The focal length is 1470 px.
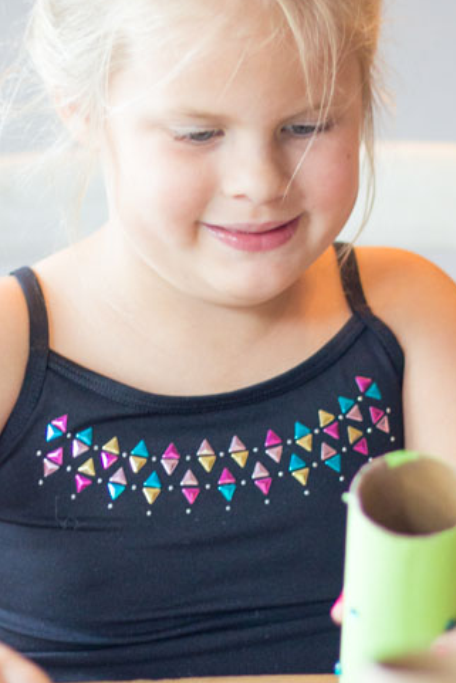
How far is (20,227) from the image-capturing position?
44.8 inches

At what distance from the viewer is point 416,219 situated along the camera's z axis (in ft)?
3.76

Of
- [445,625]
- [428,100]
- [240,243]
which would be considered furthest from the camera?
[428,100]

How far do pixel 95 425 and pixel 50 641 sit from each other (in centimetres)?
16

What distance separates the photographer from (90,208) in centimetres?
117

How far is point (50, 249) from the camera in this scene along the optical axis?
124 centimetres

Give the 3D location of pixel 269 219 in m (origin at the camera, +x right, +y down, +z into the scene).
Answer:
(0.03, -0.08, 0.91)

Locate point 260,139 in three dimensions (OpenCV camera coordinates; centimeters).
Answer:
(2, -12, 89)

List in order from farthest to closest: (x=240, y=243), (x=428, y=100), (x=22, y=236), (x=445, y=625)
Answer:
(x=428, y=100), (x=22, y=236), (x=240, y=243), (x=445, y=625)

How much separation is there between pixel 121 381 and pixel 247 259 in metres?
0.15

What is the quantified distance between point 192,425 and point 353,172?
0.22m

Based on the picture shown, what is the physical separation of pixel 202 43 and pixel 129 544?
348 mm

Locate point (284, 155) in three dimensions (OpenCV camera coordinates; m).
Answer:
(0.04, -0.12, 0.91)

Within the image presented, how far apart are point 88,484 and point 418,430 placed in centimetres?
24

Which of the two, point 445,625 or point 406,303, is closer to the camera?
point 445,625

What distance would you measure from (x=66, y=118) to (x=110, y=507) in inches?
10.8

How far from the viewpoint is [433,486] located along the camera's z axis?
619mm

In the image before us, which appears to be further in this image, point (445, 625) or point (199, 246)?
point (199, 246)

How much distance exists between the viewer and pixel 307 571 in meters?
1.03

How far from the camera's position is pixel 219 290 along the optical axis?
0.96 m

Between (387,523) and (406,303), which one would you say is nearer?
(387,523)

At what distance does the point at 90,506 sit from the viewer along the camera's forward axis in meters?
1.01

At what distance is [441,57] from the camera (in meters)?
1.76
